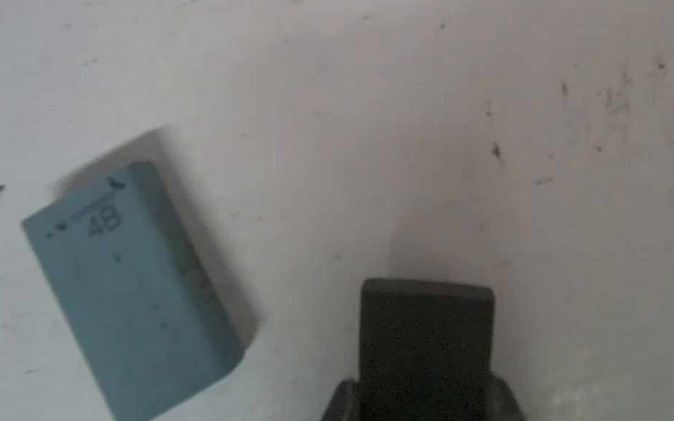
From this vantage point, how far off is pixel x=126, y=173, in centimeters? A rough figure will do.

10 cm.

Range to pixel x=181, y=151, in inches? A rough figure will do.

4 in.

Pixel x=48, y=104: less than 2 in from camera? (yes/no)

No.

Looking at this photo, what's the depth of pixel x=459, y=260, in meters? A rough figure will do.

0.11 m.

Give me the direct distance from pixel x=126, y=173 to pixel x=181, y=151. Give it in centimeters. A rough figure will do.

1 cm.

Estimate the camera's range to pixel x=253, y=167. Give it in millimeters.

109 mm.

